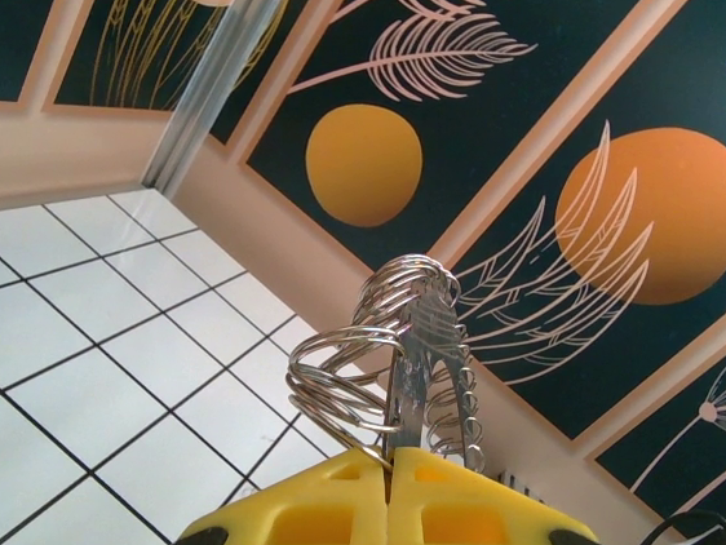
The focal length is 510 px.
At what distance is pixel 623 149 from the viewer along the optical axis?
2.088ft

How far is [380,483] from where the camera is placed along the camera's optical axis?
0.075 meters

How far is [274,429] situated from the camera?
1.874 ft

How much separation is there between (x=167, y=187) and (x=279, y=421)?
0.466 meters

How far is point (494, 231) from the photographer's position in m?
0.716

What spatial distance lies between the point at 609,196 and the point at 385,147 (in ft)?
1.018

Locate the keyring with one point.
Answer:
[416,340]

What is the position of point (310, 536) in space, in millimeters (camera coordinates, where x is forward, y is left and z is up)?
(73, 8, -38)

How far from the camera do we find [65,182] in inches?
26.74

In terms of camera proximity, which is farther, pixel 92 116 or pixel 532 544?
pixel 92 116

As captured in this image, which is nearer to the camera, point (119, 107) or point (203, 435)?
point (203, 435)

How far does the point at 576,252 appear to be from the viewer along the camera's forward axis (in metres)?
0.686

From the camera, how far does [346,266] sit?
80.0cm

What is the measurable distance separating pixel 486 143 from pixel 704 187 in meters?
0.276

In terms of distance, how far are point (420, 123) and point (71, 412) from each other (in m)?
0.538

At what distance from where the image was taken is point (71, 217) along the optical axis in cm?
63.7

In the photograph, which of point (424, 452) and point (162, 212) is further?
point (162, 212)

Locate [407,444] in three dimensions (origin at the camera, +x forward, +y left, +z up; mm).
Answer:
(90, -8, -31)
